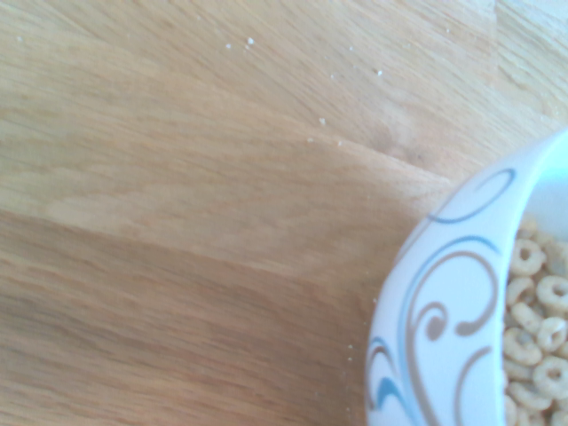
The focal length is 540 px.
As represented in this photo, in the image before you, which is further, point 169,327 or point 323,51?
point 323,51

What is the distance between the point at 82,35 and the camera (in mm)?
134

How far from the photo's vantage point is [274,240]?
0.489 ft

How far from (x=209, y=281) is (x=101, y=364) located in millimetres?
31

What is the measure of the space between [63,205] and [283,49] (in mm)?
83

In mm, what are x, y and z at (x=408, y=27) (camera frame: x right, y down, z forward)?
(46, -68, 203)

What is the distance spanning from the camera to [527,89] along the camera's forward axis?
0.235 m

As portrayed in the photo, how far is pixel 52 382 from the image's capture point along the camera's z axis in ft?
0.372

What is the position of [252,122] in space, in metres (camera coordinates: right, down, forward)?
(-0.010, -0.025, 0.155)

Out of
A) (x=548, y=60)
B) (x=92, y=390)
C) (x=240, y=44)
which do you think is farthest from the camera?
(x=548, y=60)

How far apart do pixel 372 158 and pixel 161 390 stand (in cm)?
9.7

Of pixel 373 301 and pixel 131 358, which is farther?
pixel 373 301

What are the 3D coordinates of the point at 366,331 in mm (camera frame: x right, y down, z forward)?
(23, 36, 158)

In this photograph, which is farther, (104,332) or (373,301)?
(373,301)

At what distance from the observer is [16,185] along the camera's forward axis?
0.387ft

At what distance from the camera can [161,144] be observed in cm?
13.9

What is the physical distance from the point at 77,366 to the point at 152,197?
0.042 m

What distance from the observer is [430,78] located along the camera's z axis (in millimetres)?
202

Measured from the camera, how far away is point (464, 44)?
0.218 meters

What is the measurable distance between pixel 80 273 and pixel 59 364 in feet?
0.064

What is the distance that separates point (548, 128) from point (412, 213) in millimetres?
98

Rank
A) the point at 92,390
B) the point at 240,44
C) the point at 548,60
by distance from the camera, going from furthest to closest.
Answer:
1. the point at 548,60
2. the point at 240,44
3. the point at 92,390

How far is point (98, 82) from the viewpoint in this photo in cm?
13.3
